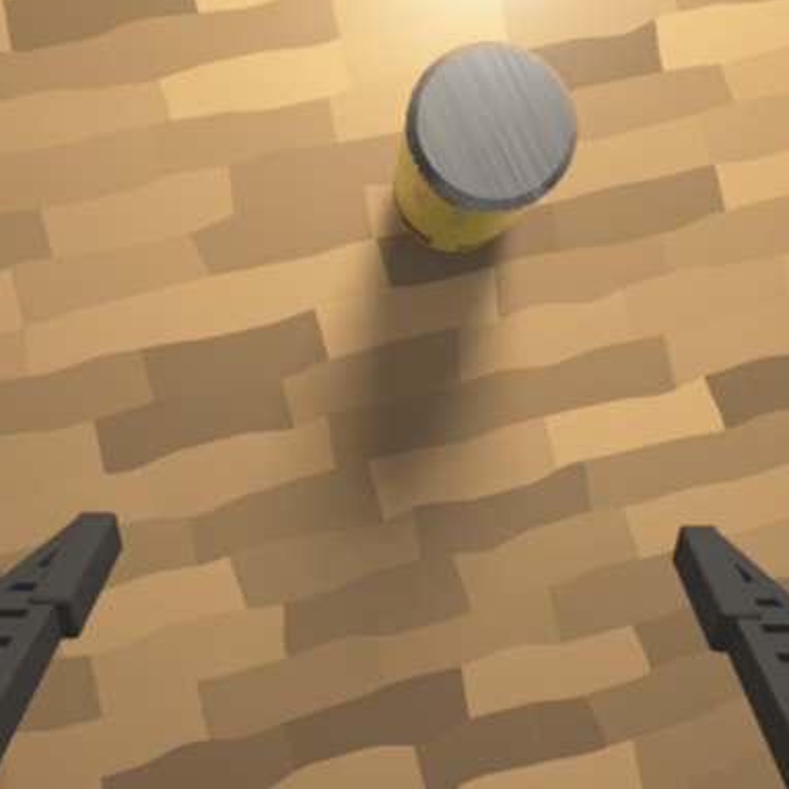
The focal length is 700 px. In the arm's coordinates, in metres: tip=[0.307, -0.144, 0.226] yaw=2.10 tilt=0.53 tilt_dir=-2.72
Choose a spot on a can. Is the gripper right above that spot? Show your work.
Can: at (481, 143)
Where the gripper would land: (374, 410)
Error right in the image ≈ 0.034 m
Error up in the image ≈ 0.111 m
Image right, in the arm's axes = (cos(yaw), sin(yaw)) = (cos(2.10), sin(2.10)) = (-0.505, 0.863)
Image up, in the arm's axes = (-sin(yaw), cos(yaw)) = (-0.863, -0.505)
Move = error right × image right + error up × image up = 0.034 × (-0.505, 0.863) + 0.111 × (-0.863, -0.505) = (-0.113, -0.027) m
Target = tip + move = (0.307, -0.144) + (-0.113, -0.027) = (0.194, -0.171) m
Length of the move = √((-0.113)² + (-0.027)²) = 0.116 m
Lined up (within 0.02 m)? 0.116 ≥ 0.02, so no
